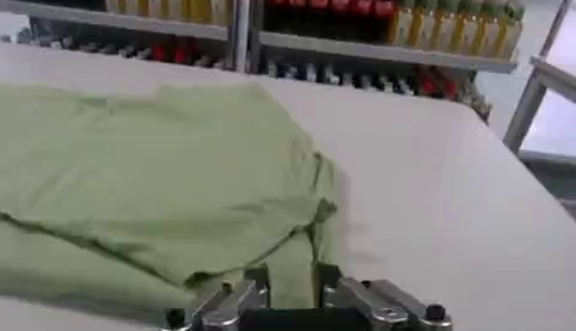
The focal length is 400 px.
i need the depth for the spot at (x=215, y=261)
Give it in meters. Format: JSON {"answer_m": 0.290}
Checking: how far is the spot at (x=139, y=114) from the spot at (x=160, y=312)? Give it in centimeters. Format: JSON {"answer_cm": 32.0}
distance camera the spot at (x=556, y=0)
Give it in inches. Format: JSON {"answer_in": 68.9}
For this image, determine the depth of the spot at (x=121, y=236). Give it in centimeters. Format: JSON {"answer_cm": 29.4}
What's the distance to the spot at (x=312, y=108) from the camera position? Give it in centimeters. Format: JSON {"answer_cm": 60.3}
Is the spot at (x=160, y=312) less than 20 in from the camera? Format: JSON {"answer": true}
